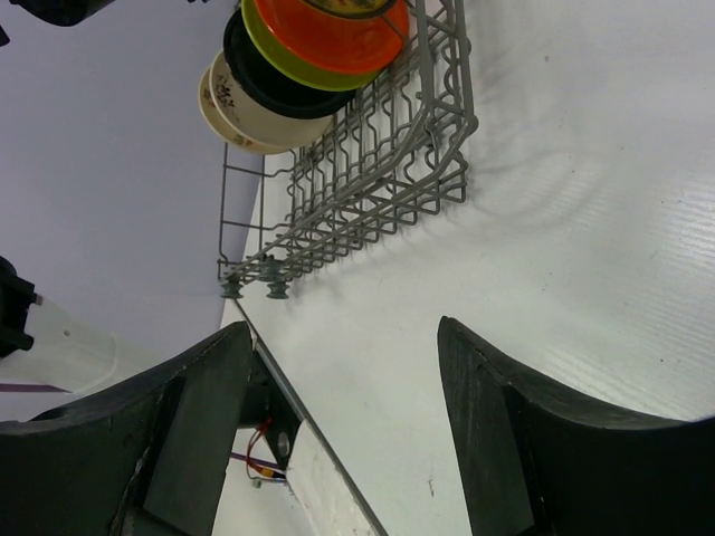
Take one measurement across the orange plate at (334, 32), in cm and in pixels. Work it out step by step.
Actual size ≈ 12.4 cm
Opposite edges: (266, 25), (399, 53)
Size in pixels = √((399 − 266)² + (53 − 25)²) = 136 px
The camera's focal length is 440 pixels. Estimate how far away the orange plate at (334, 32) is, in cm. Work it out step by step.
Distance = focal length × actual size ÷ size in pixels = 440 × 12.4 ÷ 136 = 40.1 cm
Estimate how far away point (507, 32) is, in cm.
31.9
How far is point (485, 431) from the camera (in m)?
0.094
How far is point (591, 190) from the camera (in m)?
0.250
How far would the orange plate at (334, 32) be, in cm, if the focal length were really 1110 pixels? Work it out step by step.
Distance = focal length × actual size ÷ size in pixels = 1110 × 12.4 ÷ 136 = 101.2 cm
